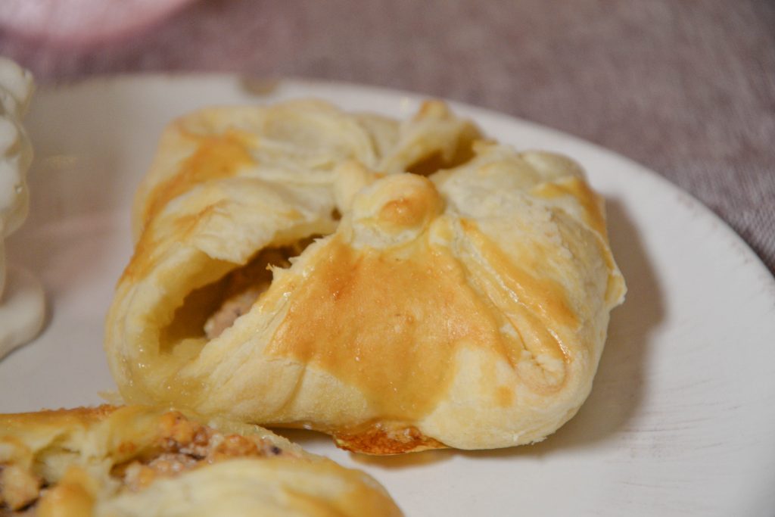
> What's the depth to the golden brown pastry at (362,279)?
Roughly 25.4 cm
